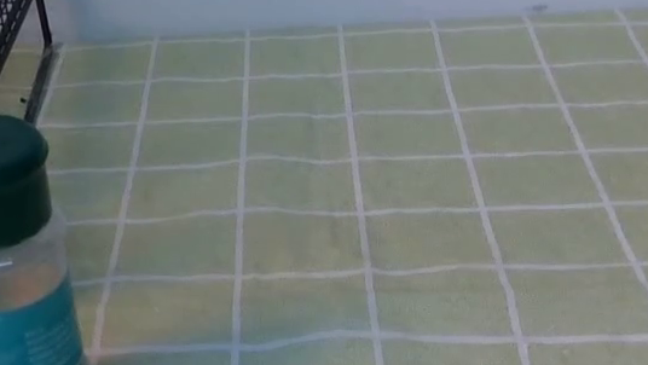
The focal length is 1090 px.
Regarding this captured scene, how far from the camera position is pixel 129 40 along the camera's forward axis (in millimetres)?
601

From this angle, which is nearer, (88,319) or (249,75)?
(88,319)

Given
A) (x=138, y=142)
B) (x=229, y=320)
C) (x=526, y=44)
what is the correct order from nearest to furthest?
(x=229, y=320)
(x=138, y=142)
(x=526, y=44)

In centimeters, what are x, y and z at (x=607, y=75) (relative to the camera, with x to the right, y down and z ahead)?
(13.9, -5.2, 55.3)

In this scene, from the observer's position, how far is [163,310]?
1.312 feet

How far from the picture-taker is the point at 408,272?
418 millimetres

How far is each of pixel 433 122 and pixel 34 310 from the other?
254 millimetres

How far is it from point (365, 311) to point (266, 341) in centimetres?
3.9

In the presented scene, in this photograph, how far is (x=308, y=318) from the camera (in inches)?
15.52

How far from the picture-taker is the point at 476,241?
0.435 m

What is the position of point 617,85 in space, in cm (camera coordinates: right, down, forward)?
(14.1, -4.7, 54.5)

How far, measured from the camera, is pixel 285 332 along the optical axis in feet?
1.272

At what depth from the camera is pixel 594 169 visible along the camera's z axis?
1.570 ft

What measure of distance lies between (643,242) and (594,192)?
38 mm

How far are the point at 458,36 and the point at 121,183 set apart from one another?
215 millimetres

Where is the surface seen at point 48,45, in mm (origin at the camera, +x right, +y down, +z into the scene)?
(-150, -75, 593)

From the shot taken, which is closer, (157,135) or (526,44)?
(157,135)

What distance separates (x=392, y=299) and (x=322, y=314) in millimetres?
27

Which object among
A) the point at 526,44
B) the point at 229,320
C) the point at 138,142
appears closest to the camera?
the point at 229,320

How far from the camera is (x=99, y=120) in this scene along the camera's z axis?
0.526 metres

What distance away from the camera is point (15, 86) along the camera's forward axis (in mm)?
555

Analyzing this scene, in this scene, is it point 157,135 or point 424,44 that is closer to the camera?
point 157,135

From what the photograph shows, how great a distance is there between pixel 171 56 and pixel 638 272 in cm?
28.0
